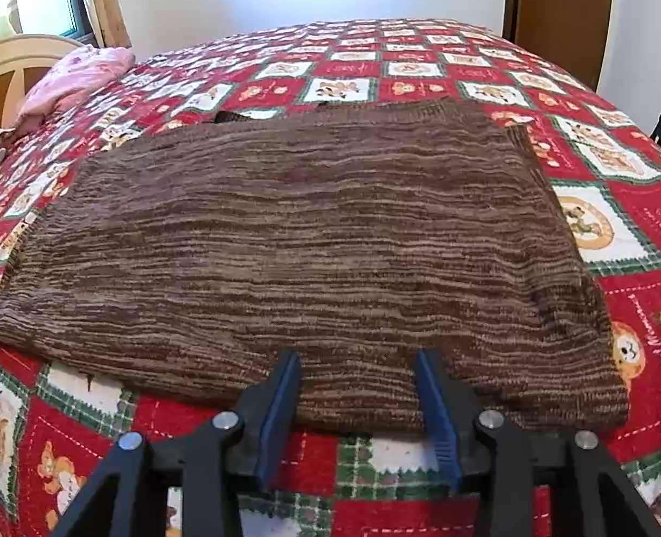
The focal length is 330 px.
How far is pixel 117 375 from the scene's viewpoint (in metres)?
0.128

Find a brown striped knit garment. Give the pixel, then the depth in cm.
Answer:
(299, 251), 16.3 cm

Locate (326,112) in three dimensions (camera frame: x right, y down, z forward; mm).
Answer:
(-5, -136, 266)

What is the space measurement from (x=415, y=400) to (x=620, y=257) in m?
0.148

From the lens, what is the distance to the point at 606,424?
0.258 feet

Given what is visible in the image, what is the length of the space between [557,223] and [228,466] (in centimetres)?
18.5

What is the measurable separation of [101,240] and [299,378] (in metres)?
0.175

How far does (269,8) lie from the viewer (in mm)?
1637

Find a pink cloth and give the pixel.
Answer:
(78,78)

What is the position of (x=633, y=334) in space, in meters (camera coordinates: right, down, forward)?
(0.140, 0.030, 0.102)

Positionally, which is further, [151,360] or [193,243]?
[193,243]

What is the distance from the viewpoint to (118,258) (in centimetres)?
17.4

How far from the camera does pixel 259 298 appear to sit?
0.149m

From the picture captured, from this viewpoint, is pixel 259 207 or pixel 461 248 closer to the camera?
pixel 461 248

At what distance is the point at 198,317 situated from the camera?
0.146 meters

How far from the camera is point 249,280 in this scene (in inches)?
6.12

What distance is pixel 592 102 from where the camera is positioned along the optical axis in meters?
0.334

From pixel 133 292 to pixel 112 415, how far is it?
6.7 cm

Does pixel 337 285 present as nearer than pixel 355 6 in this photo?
Yes
